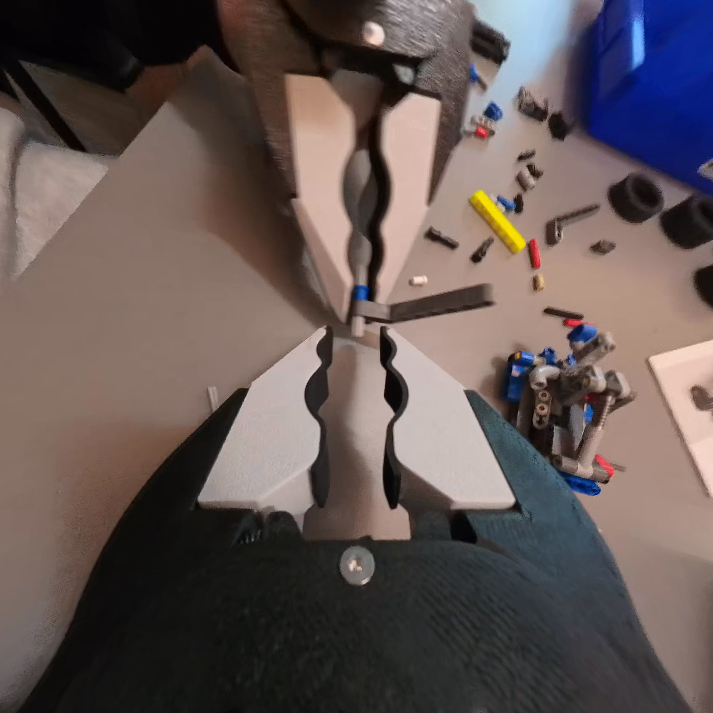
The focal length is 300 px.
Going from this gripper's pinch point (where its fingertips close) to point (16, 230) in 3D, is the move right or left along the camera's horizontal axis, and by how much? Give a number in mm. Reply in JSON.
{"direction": "left", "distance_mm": 240}

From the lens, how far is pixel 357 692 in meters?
0.038

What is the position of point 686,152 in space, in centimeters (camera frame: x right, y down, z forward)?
(30.4, -18.8, 27.5)

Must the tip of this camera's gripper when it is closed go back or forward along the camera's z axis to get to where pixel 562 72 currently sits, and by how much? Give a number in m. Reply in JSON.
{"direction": "forward", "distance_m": 0.149}

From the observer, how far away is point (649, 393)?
8.89 inches

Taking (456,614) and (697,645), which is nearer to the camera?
(456,614)

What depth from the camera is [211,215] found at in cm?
18.1

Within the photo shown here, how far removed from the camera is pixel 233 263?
0.581 ft

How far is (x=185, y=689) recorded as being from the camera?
38mm

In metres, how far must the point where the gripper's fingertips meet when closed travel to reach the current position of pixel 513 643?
0.125

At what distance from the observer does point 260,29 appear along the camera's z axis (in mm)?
103

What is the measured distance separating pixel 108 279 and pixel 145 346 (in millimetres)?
42

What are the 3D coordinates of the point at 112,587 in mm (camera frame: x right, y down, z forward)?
(-41, 39, 50)

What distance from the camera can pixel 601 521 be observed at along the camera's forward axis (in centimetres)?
19.1

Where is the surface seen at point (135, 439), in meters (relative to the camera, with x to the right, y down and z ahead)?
(-0.106, 0.040, 0.144)

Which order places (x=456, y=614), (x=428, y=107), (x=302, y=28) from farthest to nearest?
1. (x=428, y=107)
2. (x=302, y=28)
3. (x=456, y=614)

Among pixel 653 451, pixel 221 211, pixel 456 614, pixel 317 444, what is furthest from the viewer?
pixel 653 451

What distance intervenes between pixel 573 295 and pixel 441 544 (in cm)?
25.1

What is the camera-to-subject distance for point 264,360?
16.8 cm

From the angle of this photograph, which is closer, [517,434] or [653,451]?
[517,434]

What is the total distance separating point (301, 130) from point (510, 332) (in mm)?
175

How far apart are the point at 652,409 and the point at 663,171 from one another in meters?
0.250

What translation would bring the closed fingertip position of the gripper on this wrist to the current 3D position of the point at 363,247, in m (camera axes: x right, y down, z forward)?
(0.005, -0.059, 0.048)

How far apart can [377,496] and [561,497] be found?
11.5cm

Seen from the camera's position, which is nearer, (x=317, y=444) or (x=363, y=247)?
(x=317, y=444)

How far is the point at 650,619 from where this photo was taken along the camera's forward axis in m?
0.182

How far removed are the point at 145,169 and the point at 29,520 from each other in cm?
18.9
